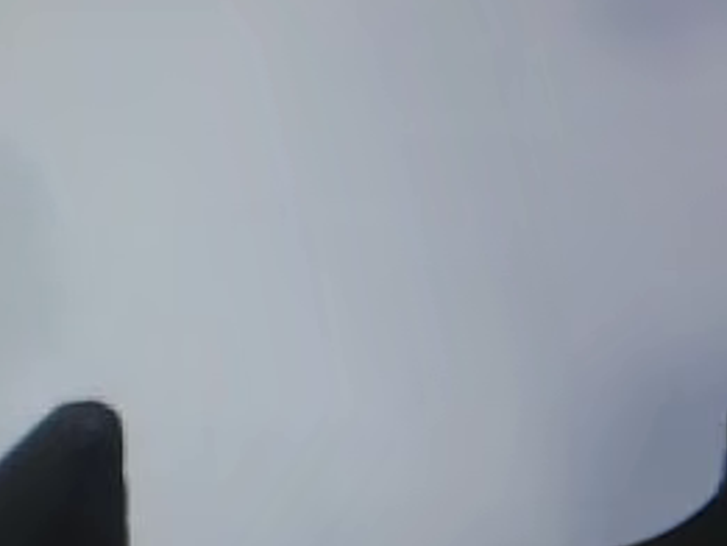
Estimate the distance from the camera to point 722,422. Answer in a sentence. The depth at point 722,422 is 34.1 cm.
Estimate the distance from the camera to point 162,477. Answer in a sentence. The depth at point 162,477 is 34.9 cm.
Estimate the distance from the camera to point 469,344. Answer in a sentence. The depth at point 469,344 is 34.4 cm.
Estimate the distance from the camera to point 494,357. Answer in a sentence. The depth at point 494,357 is 34.4 cm.
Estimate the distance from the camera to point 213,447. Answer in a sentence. The depth at point 213,447 is 34.8 cm.
